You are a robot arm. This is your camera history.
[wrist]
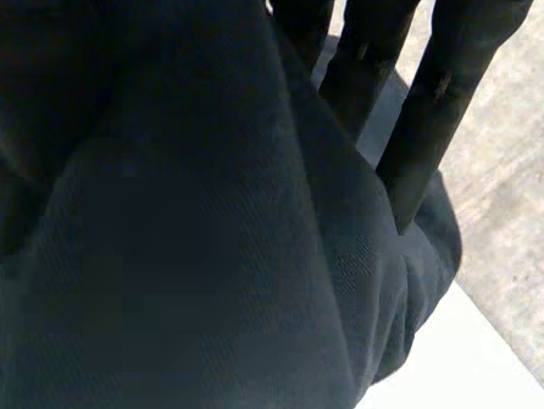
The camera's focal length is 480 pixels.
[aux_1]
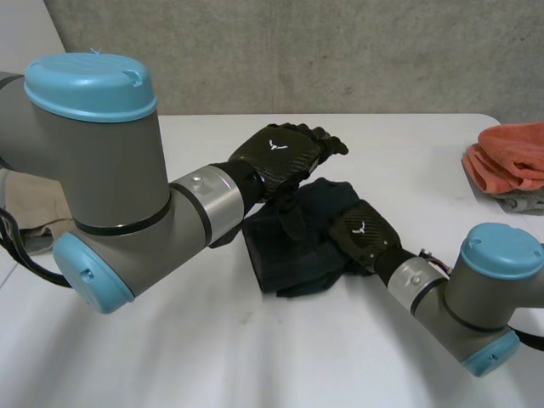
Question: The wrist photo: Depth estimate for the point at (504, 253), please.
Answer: Somewhere near 58.7cm.

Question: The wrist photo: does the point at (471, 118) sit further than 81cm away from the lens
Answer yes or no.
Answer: No

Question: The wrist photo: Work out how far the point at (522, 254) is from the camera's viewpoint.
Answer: The point at (522, 254) sits about 57.6cm away.

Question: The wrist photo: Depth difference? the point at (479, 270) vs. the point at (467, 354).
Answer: Around 23.0cm deeper.

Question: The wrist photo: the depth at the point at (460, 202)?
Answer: Estimated at 62.8cm.

